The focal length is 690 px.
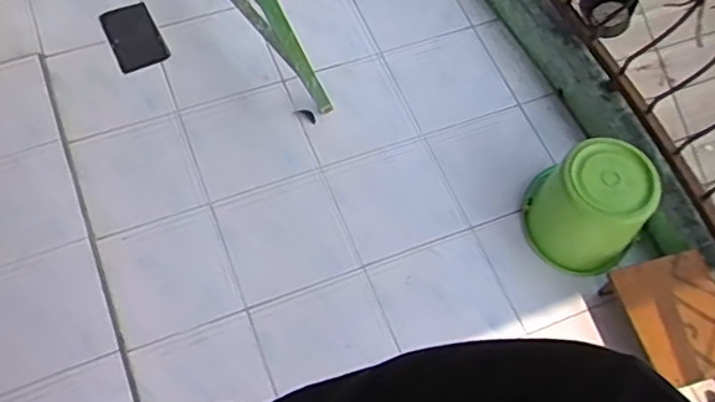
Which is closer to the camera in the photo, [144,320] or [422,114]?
[144,320]

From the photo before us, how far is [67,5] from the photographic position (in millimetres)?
2027

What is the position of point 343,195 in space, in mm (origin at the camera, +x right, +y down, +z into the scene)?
(-37, -14, 1780)

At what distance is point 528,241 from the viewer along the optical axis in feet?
5.11

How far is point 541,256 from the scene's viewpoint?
1.55 meters

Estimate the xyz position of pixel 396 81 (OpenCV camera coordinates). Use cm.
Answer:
(10.7, -32.7, 188.5)

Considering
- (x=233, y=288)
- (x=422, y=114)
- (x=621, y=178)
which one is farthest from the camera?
(x=422, y=114)

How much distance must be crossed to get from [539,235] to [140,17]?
1.25 m

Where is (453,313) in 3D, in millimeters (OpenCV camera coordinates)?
(218, 254, 1560)

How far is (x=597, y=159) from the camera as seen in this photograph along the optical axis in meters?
1.39

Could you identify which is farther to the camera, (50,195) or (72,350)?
(50,195)

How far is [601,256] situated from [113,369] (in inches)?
41.53

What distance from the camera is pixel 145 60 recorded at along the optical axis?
1894mm

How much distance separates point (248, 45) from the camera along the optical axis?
6.091ft

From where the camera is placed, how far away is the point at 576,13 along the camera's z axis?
5.564 ft

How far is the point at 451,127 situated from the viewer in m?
1.78

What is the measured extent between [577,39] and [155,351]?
47.78 inches

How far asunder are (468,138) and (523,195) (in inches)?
8.28

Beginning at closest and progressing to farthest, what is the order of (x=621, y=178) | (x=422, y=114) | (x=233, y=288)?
(x=621, y=178)
(x=233, y=288)
(x=422, y=114)

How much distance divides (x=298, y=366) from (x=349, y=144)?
591 millimetres

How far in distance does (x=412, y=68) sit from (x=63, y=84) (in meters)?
0.94

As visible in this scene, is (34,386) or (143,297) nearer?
(34,386)

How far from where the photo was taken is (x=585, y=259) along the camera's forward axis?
4.864ft
